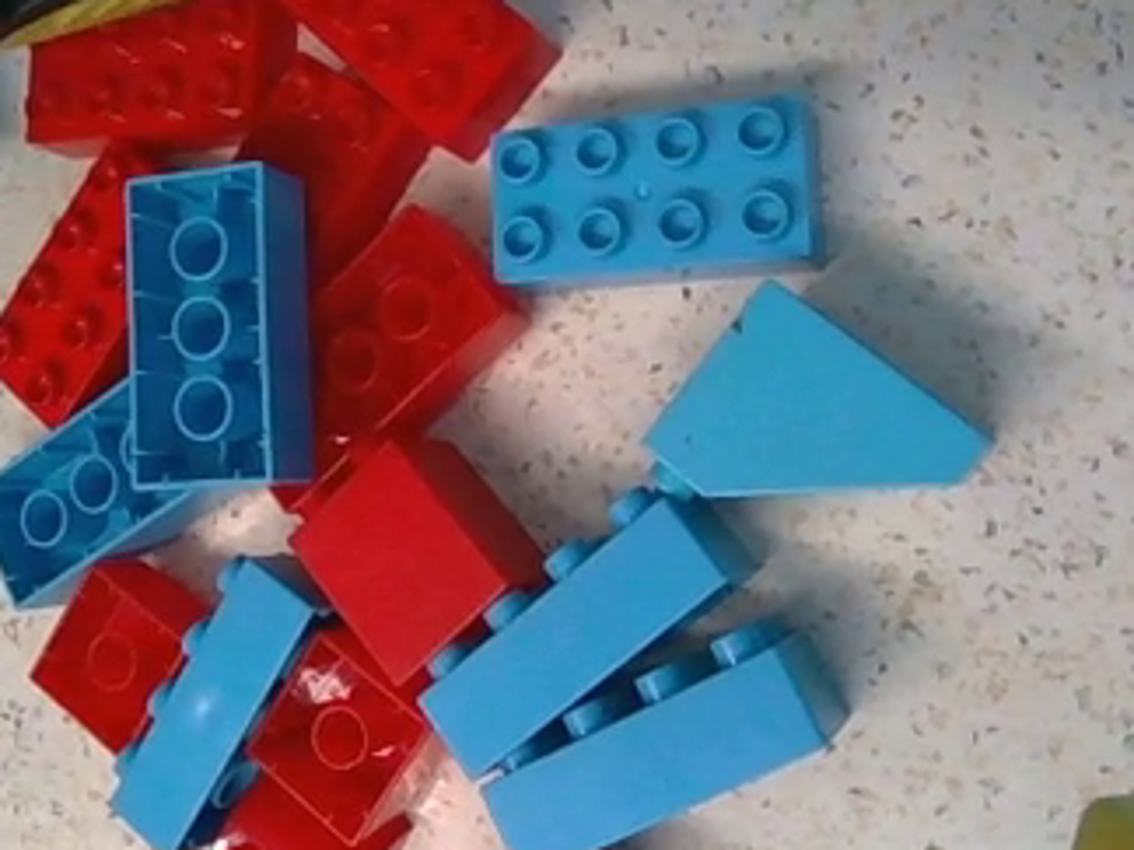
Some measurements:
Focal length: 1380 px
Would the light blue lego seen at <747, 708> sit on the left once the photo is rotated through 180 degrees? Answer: yes
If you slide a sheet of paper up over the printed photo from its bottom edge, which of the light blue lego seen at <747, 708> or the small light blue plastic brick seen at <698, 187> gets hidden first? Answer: the light blue lego
